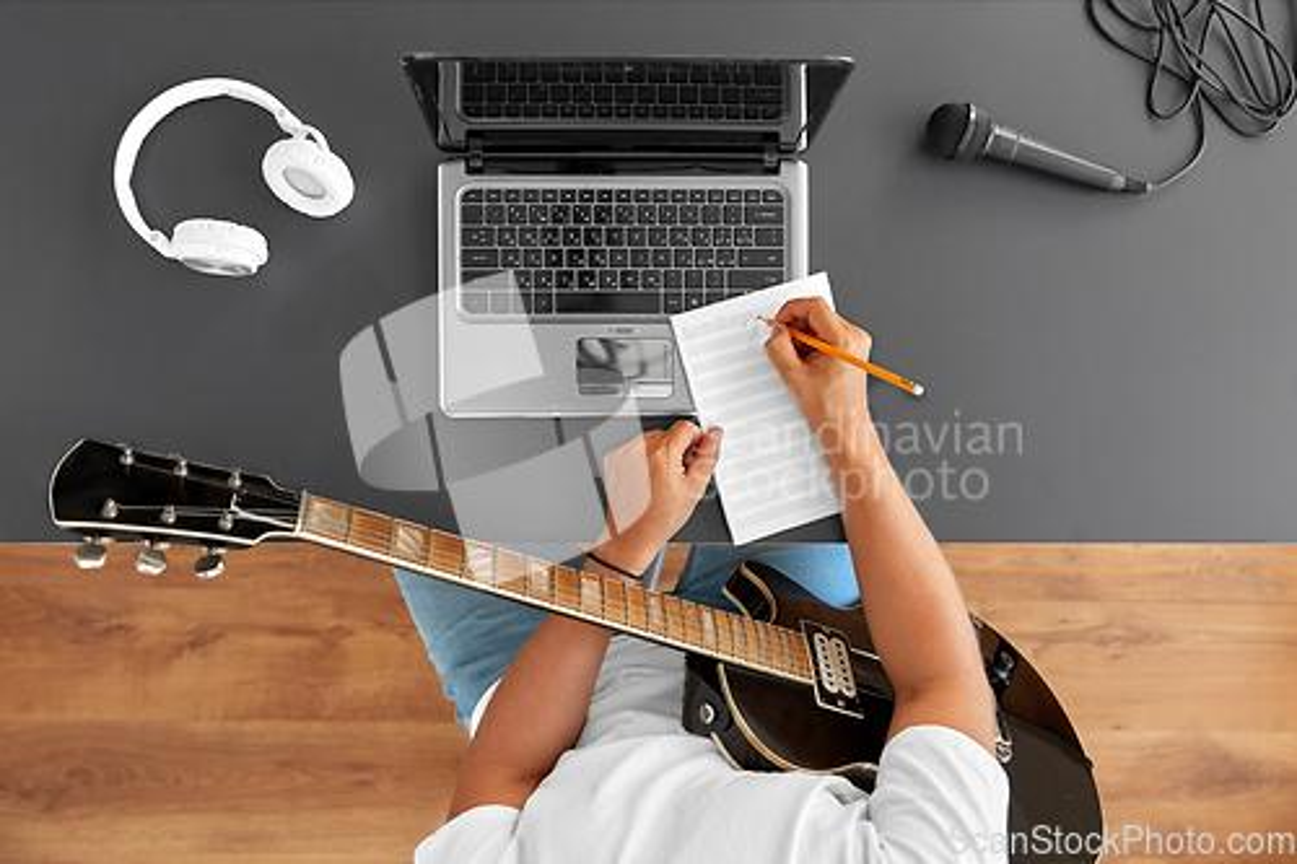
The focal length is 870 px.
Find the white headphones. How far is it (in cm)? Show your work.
Position in the image: (281, 172)
Opposite edges: (115, 188), (348, 172)
Size in pixels = sqrt((348 - 115)^2 + (188 - 172)^2) = 234 px
Real size: about 19.4 cm
Depth = focal length * real size / size in pixels = 870 * 19.4 / 234 = 72.1 cm
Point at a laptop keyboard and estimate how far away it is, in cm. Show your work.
Position in the image: (618, 247)
Opposite edges: (460, 252), (784, 242)
Size in pixels = sqrt((784 - 460)^2 + (252 - 242)^2) = 324 px
Real size: about 28.8 cm
Depth = focal length * real size / size in pixels = 870 * 28.8 / 324 = 77.3 cm
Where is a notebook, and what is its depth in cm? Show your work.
Position in the image: (605, 216)
Opposite edges: (439, 346), (849, 60)
Size in pixels = sqrt((849 - 439)^2 + (346 - 60)^2) = 500 px
Real size: about 44.2 cm
Depth = focal length * real size / size in pixels = 870 * 44.2 / 500 = 76.9 cm
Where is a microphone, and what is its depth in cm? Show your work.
Position in the image: (1015, 149)
Opposite edges: (929, 120), (1147, 190)
Size in pixels = sqrt((1147 - 929)^2 + (190 - 120)^2) = 229 px
Real size: about 20.3 cm
Depth = focal length * real size / size in pixels = 870 * 20.3 / 229 = 77.1 cm
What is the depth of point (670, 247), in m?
0.777
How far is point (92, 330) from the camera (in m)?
0.776
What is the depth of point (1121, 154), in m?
0.814
